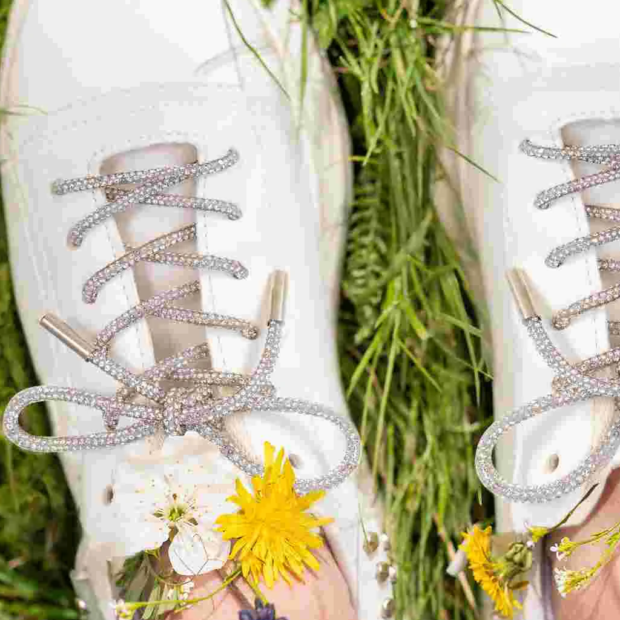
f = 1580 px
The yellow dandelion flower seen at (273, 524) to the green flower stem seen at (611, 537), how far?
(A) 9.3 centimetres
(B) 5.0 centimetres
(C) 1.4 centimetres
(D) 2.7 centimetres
(A) 9.3 centimetres
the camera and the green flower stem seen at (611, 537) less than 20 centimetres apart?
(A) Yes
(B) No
(B) No
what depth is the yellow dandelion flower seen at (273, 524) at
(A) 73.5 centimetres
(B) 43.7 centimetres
(B) 43.7 centimetres
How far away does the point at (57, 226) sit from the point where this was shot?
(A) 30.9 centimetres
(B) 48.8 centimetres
(B) 48.8 centimetres
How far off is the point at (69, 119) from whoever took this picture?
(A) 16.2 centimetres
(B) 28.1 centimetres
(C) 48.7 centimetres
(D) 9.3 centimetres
(C) 48.7 centimetres
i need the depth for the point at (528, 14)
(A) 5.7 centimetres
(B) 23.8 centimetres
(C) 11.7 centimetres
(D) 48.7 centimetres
(D) 48.7 centimetres
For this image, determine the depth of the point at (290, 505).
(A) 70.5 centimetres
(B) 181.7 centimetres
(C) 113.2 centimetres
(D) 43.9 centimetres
(D) 43.9 centimetres
